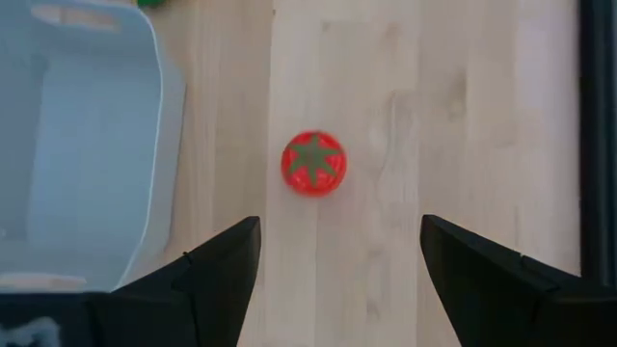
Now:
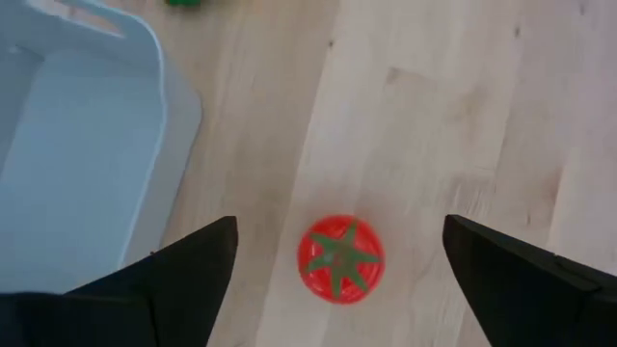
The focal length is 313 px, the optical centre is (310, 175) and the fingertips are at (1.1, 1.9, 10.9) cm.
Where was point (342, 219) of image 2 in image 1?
[308, 133]
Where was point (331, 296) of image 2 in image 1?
[311, 188]
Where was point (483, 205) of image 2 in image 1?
[414, 111]
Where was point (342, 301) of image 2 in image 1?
[321, 191]
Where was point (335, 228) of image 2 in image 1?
[304, 139]
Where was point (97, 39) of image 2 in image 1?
[91, 35]
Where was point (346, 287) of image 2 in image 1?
[321, 177]
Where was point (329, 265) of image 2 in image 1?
[305, 163]
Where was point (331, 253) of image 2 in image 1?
[305, 154]
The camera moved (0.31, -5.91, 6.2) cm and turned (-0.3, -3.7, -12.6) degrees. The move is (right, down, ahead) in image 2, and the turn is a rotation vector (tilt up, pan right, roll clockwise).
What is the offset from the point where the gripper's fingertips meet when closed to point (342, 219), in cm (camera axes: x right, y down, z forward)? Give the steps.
Match in image 1: (308, 133)
Lens distortion: small
Without the rotation = (308, 133) rotated by (0.3, 3.7, 12.6) degrees = (338, 134)
Parallax in y = 134 - 219 = -85 px
Pixels from centre = 134 - 175 = -41 px
Depth = (focal length * move down - pixels from centre * move ahead) / parallax = (313 * (-5.91) - (-41) * 6.2) / (-85) = (-1849.83 - (-254.2)) / (-85) = -1595.63 / (-85) = 18.8 cm
Right of the camera = (x - centre x) * depth / focal length = (342 - 310) * 18.8 / 313 = 1.9 cm
Down from the camera = (y - centre y) * depth / focal length = (219 - 175) * 18.8 / 313 = 2.6 cm
From the fingertips = (right, down, depth) - fingertips = (1.9, 2.6, 18.8) - (1.1, 1.9, 10.9) = (0.8, 0.7, 7.9) cm
Would closing now pinch that exact spot? no
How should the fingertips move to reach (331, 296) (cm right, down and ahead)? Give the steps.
Match in image 1: (311, 188)
Lens distortion: small
Without the rotation = (311, 188) rotated by (0.3, 3.7, 12.6) degrees = (328, 189)
Parallax in y = 189 - 296 = -107 px
Pixels from centre = 189 - 175 = 14 px
Depth = (focal length * move down - pixels from centre * move ahead) / parallax = (313 * (-5.91) - 14 * 6.2) / (-107) = (-1849.83 - 86.8) / (-107) = -1936.63 / (-107) = 18.1 cm
Right of the camera = (x - centre x) * depth / focal length = (331 - 310) * 18.1 / 313 = 1.2 cm
Down from the camera = (y - centre y) * depth / focal length = (296 - 175) * 18.1 / 313 = 7.0 cm
From the fingertips = (right, down, depth) - fingertips = (1.2, 7.0, 18.1) - (1.1, 1.9, 10.9) = (0.1, 5.1, 7.2) cm
Would closing now pinch that exact spot? no
